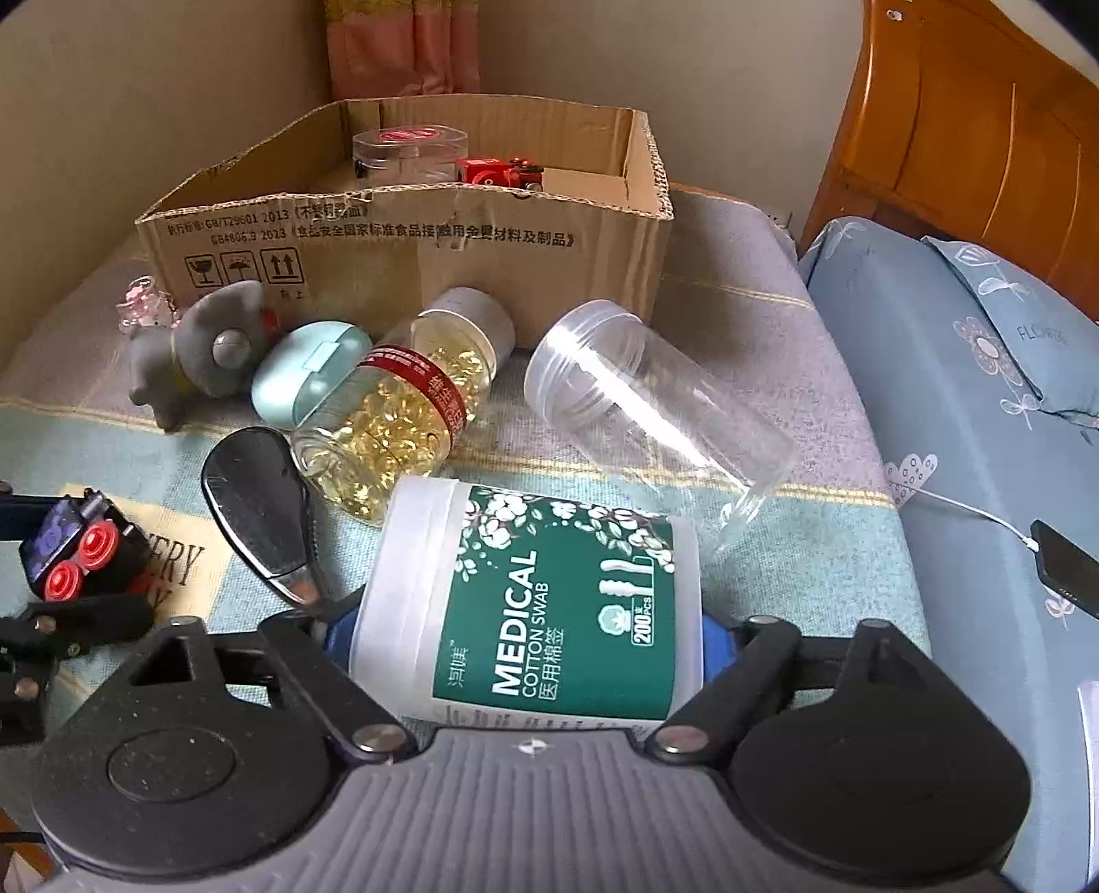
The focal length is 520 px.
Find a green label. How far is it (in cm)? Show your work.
Pixel: (562, 593)
Edge pixels: (450, 590), (674, 626)
Apparent size = √((674 - 450)² + (626 - 590)²) = 227 px
Actual size ≈ 5.2 cm
Distance = focal length × actual size / apparent size = 520 × 5.2 / 227 = 11.9 cm
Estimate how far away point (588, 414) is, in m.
0.175
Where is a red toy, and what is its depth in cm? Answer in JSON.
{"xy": [490, 172], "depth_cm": 26.3}
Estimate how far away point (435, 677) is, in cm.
9.7
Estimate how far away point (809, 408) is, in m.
0.223
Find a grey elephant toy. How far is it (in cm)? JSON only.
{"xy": [211, 354], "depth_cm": 17.4}
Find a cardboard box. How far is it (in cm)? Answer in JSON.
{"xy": [284, 215], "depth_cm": 17.3}
